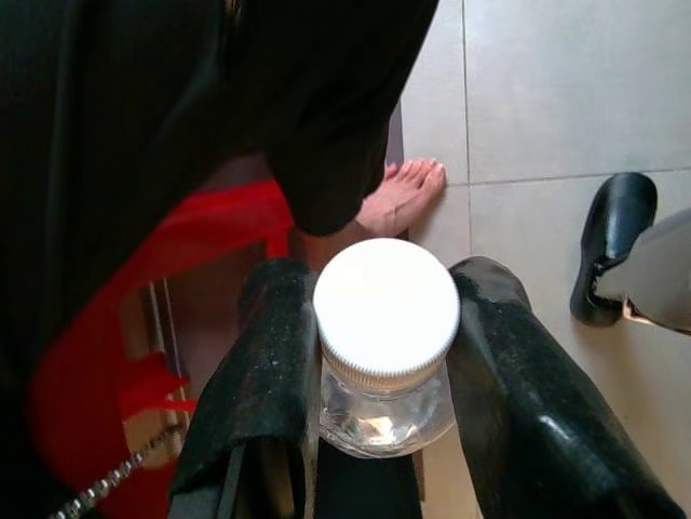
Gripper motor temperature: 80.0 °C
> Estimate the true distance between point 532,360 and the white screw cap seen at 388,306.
2.7cm.
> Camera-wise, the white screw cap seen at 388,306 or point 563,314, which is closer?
The white screw cap seen at 388,306.
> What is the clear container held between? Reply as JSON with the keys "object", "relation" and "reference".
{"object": "clear container", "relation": "between", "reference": "black gripper jaws"}
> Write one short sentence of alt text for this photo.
A black gripper holds a small clear bottle with a white lid above a tiled floor.
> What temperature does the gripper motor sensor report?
80.0 °C
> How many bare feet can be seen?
One bare foot
